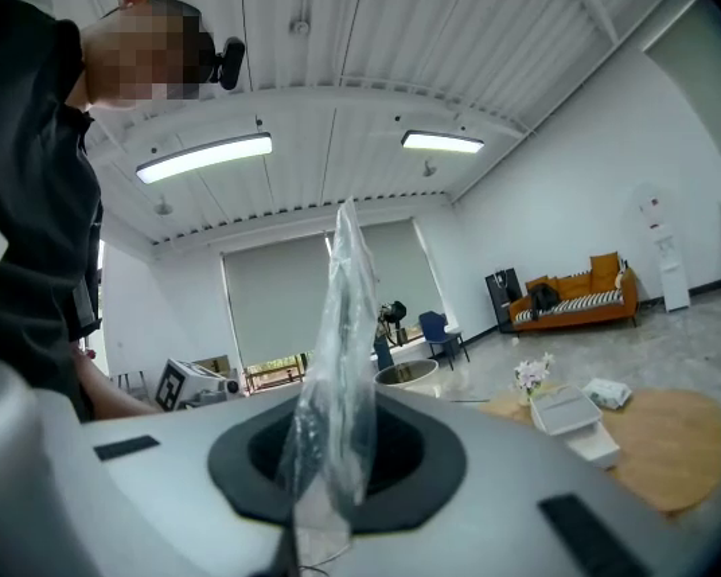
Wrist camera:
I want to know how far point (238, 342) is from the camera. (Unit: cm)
Roughly 269.8 cm.
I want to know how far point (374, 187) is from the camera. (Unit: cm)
Roughly 309.6 cm.
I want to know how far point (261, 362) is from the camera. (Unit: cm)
Roughly 273.5 cm.
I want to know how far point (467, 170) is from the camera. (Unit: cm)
Roughly 321.2 cm.
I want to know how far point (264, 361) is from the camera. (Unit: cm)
Roughly 274.6 cm.
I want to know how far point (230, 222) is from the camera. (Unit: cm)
Roughly 271.2 cm.
